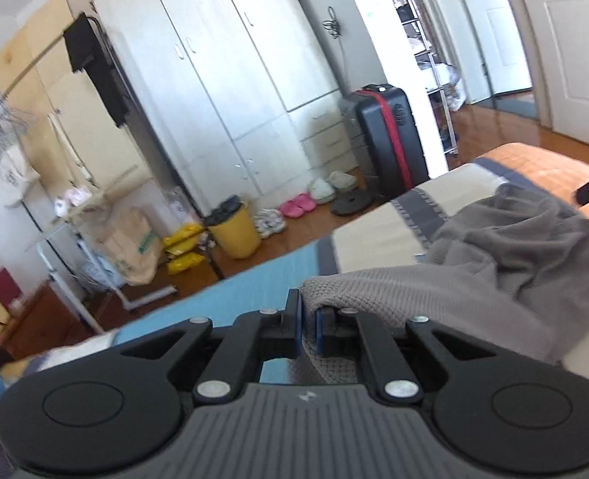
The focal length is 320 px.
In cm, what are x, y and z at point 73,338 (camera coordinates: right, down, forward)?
(-103.4, 46.9, 117.1)

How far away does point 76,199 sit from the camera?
47.00 inches

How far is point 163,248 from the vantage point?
175.7 centimetres

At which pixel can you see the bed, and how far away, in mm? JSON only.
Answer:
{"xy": [369, 239], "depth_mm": 503}

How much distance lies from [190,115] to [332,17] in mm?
890

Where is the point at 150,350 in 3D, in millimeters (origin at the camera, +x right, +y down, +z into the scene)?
(-40, 31, 79)

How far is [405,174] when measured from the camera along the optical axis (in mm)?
1132

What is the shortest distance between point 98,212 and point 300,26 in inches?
64.51

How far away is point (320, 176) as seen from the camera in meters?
1.853

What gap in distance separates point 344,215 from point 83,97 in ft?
5.425

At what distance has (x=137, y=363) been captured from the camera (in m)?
0.067

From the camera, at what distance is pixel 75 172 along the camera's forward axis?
63.88 inches

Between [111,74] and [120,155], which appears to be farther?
[120,155]

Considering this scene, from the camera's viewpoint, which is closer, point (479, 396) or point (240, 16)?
point (479, 396)

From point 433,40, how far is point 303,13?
3.800 ft

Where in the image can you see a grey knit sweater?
(515, 252)

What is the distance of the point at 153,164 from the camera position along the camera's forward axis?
167.6 cm

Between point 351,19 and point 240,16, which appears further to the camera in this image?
point 240,16

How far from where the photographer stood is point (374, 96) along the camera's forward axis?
99.9 cm
